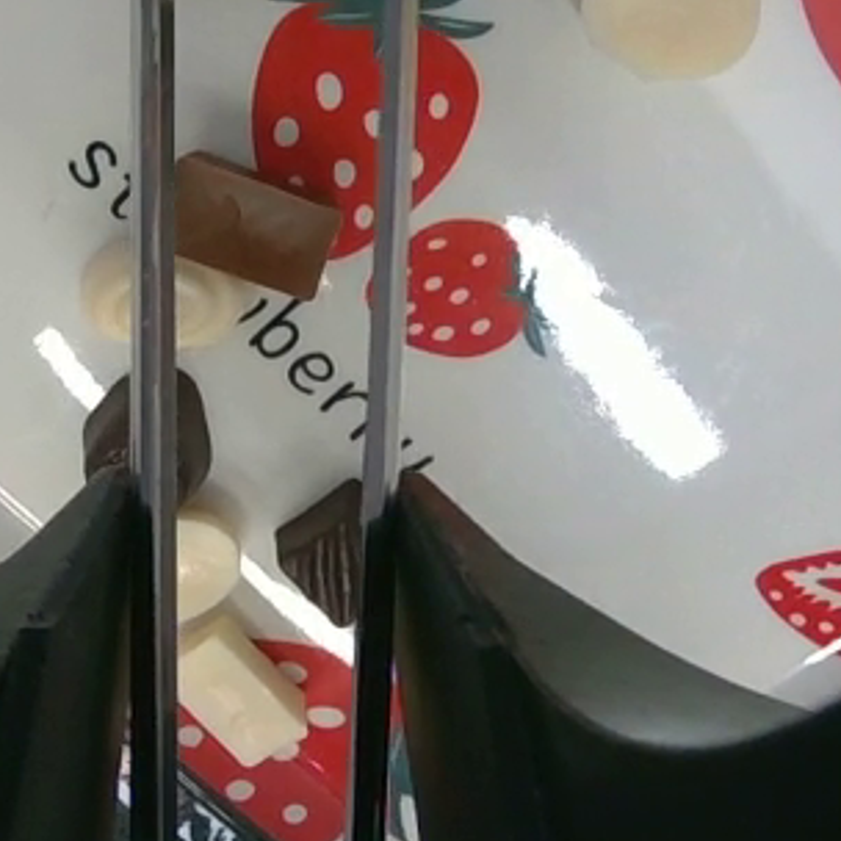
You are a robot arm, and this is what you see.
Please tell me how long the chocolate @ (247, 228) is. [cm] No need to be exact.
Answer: roughly 3 cm
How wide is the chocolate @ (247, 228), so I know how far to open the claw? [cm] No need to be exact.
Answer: roughly 2 cm
